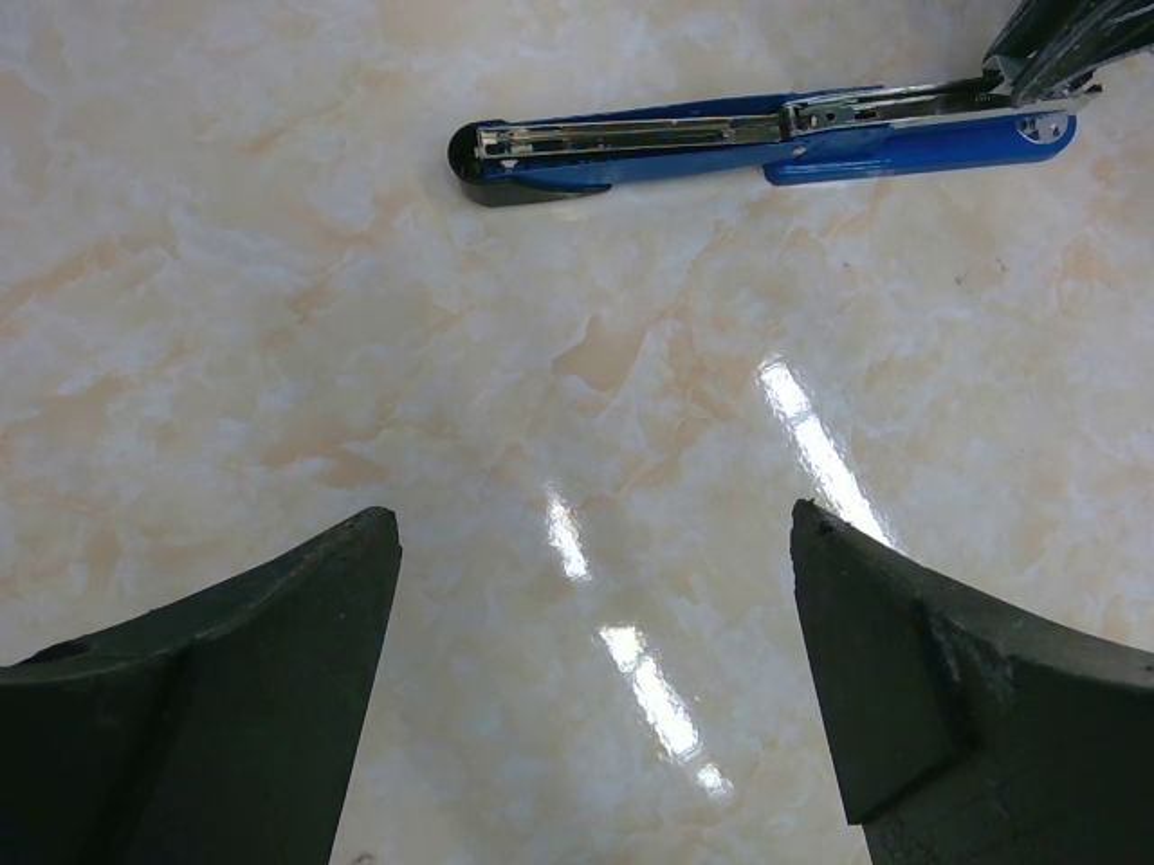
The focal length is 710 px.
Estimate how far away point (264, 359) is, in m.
0.286
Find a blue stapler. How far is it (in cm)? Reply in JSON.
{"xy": [1007, 116], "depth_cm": 31.1}
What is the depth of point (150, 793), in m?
0.069
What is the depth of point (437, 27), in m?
0.310
